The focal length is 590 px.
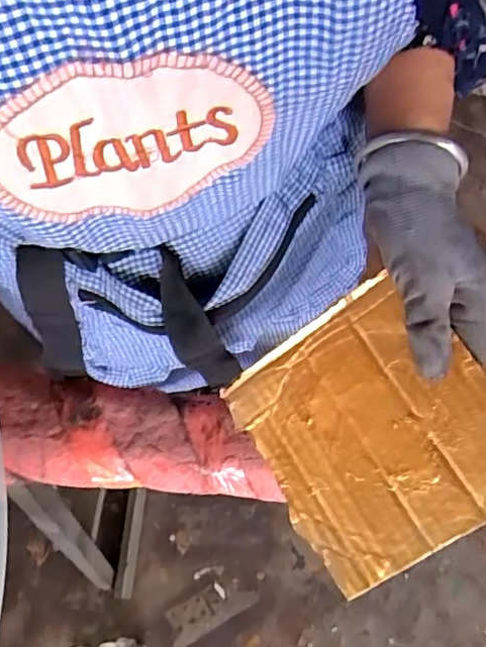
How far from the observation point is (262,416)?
1.303 feet

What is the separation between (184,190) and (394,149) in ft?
0.432

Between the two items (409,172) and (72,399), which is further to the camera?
(72,399)

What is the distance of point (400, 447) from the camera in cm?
35.9

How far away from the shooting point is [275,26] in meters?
0.223

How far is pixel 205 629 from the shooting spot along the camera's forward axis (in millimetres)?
1179

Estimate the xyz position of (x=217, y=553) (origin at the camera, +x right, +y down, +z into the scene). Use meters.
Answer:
(-0.054, 0.493, 1.225)

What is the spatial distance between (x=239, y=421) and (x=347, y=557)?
4.46 inches

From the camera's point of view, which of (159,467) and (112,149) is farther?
(159,467)

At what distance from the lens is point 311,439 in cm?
38.2

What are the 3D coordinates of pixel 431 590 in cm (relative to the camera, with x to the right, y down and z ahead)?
(41.0, 58.1, 122.9)

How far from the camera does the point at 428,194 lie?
0.334 m

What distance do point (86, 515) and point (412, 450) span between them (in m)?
0.746

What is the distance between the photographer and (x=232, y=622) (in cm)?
118.9

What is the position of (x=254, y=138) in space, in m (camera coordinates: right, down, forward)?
(0.005, -0.082, 0.268)

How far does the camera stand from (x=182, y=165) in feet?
0.899

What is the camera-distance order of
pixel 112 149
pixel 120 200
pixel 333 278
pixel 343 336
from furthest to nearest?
pixel 333 278, pixel 343 336, pixel 120 200, pixel 112 149

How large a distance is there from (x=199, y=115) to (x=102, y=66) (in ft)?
0.155

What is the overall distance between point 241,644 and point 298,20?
1.232m

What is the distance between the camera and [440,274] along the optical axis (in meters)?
0.333

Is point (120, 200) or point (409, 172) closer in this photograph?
point (120, 200)

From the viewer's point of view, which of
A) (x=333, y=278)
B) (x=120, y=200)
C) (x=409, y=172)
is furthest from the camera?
(x=333, y=278)

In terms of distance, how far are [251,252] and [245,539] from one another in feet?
3.260
